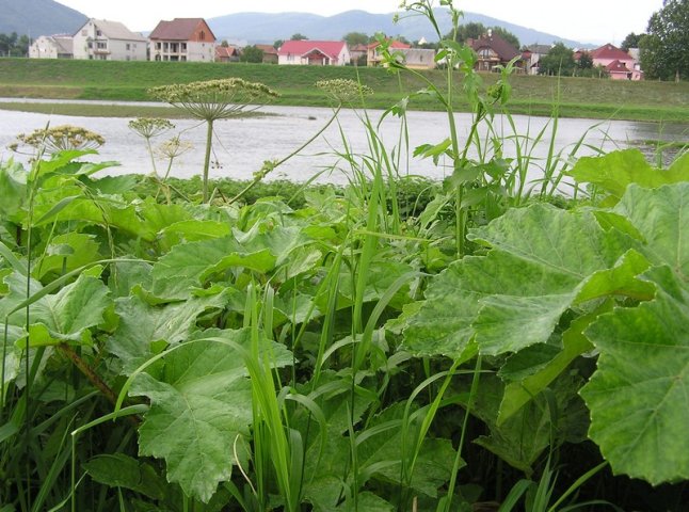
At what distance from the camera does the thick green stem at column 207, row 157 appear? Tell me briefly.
Roughly 4.15 meters.
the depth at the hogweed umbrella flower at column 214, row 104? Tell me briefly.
Looks like 4.17 meters.
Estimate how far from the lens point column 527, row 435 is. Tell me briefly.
Point column 527, row 435 sits about 3.89 meters away.
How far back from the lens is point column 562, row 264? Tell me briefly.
Somewhere near 3.87 meters.
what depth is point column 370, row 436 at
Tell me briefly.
It's about 3.89 meters away.
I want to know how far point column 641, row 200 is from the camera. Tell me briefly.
Around 3.87 meters.
